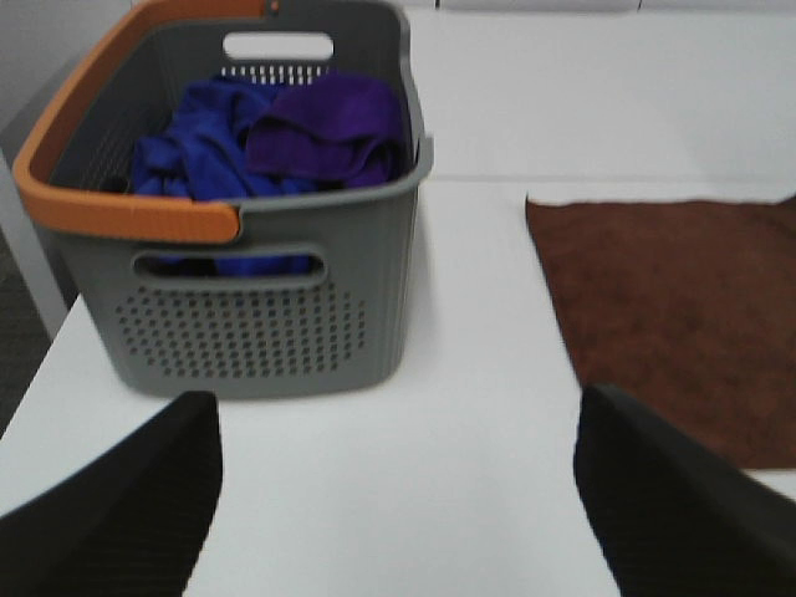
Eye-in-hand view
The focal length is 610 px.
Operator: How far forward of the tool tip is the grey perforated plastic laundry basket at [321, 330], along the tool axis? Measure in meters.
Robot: Approx. 0.294 m
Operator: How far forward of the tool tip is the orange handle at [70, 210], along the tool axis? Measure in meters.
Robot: Approx. 0.241 m
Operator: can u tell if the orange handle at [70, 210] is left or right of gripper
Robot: Left
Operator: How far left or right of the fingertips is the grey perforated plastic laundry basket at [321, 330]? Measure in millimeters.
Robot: 49 mm left
